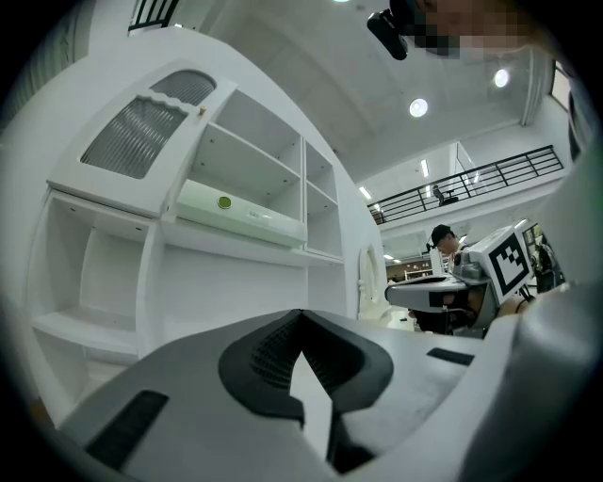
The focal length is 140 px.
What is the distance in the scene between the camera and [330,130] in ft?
13.144

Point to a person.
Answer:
(443, 235)

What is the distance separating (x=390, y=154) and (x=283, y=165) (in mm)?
5814

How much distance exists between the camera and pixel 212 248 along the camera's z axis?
15.65 inches

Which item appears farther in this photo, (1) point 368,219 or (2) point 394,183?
(2) point 394,183

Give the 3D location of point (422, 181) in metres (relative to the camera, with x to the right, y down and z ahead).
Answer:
(5.111, -2.509, 4.682)

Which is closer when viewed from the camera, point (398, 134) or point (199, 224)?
point (199, 224)

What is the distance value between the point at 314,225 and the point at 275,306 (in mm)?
489

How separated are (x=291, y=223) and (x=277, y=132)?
57.5 cm

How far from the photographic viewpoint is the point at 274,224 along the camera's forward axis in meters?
0.338

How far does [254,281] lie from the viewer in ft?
1.867

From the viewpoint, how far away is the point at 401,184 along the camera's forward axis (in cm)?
500.8

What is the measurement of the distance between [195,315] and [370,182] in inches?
251.52

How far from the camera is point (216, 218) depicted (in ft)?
0.855

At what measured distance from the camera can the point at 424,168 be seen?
4.315m

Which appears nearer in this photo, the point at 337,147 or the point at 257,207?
the point at 257,207

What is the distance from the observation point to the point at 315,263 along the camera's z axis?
0.648 metres

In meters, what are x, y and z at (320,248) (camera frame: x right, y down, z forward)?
(0.105, 0.042, 0.765)
